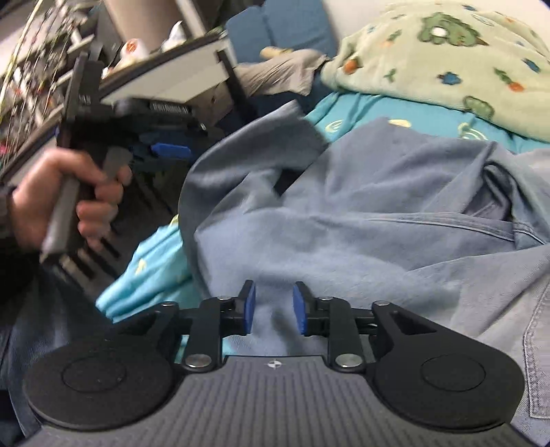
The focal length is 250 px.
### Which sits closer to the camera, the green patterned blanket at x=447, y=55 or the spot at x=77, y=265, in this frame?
the green patterned blanket at x=447, y=55

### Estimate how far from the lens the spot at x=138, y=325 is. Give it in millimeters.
71 mm

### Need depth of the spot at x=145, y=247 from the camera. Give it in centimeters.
41.0 cm

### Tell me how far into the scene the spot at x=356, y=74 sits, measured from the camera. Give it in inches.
23.4 in

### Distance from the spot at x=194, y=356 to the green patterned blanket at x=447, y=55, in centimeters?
70.0 cm

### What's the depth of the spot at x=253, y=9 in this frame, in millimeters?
1046 mm

